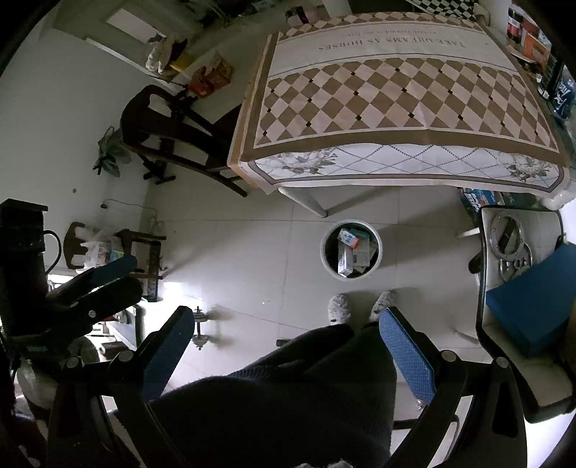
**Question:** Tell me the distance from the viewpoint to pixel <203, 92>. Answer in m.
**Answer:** 1.900 meters.

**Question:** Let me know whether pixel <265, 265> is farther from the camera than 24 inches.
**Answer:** Yes.

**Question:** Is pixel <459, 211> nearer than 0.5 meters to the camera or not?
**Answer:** No.

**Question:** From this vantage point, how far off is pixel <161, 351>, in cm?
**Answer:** 7.3 centimeters.

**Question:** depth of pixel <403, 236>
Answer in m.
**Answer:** 1.011 meters.

